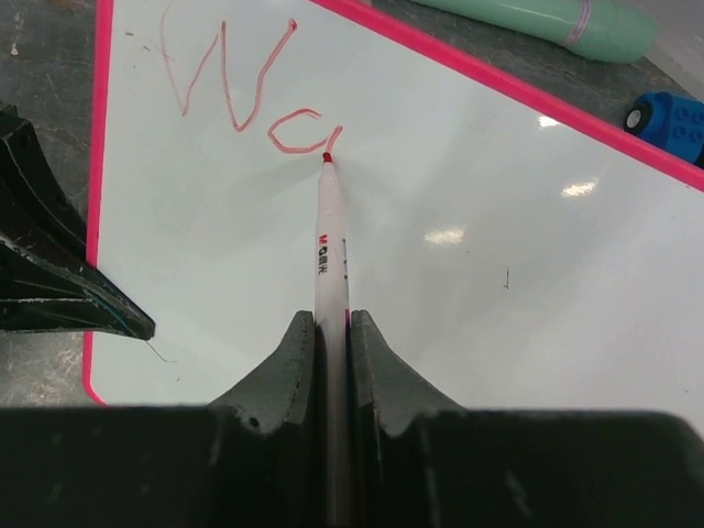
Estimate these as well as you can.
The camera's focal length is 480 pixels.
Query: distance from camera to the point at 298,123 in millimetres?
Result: 177 mm
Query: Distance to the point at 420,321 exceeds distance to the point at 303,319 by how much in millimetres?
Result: 95 mm
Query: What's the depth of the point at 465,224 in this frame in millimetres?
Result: 191 mm
